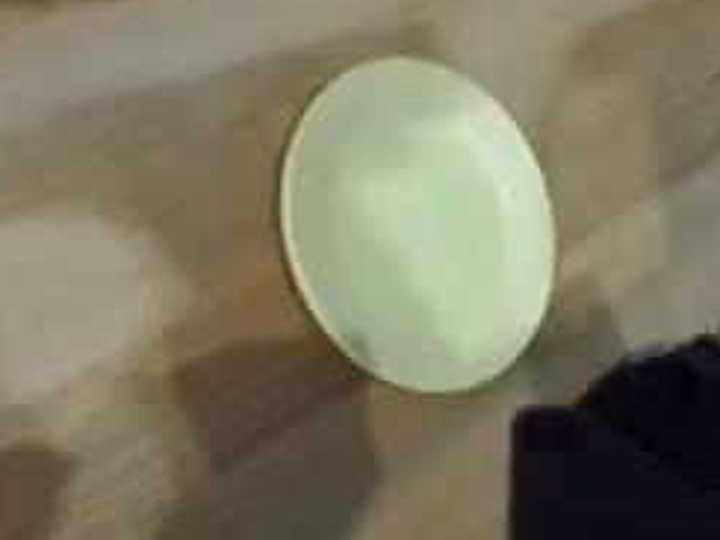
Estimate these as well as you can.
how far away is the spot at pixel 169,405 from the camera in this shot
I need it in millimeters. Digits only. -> 310
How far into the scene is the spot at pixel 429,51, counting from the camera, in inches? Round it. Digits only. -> 15
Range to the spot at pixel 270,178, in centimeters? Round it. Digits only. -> 34
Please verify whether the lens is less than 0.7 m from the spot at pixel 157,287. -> yes
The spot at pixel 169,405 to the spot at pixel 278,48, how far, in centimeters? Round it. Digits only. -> 12
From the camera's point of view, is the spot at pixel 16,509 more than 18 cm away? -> yes
